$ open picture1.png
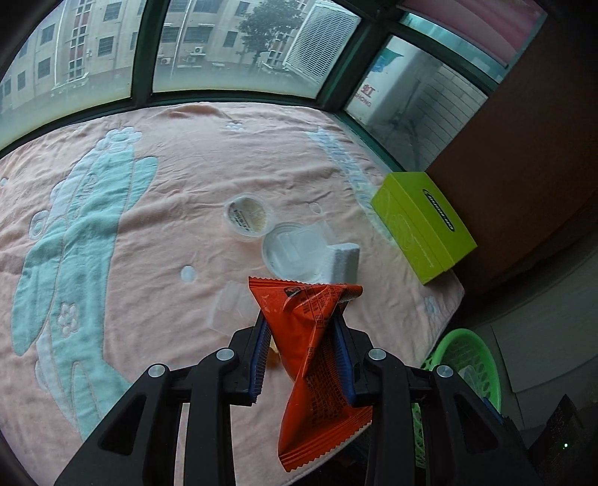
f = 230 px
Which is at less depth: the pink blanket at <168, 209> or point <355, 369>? point <355, 369>
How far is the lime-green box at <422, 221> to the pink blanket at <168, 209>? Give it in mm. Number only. 403
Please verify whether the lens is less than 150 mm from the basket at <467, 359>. No.
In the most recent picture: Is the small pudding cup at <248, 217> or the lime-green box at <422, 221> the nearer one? small pudding cup
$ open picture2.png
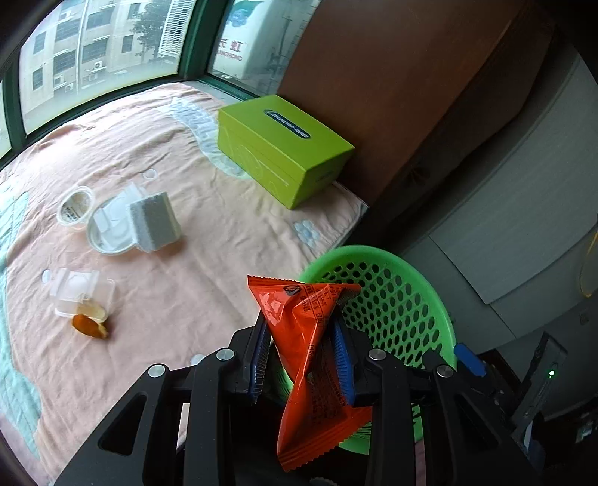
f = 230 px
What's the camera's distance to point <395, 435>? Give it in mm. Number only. 41
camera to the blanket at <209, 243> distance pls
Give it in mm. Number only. 282
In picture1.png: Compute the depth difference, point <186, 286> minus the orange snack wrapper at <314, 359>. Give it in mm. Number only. 147
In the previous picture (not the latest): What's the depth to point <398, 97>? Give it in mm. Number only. 773
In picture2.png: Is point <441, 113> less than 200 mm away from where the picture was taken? No.
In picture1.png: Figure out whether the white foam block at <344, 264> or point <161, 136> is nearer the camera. white foam block at <344, 264>
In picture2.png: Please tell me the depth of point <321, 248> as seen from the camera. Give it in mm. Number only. 345
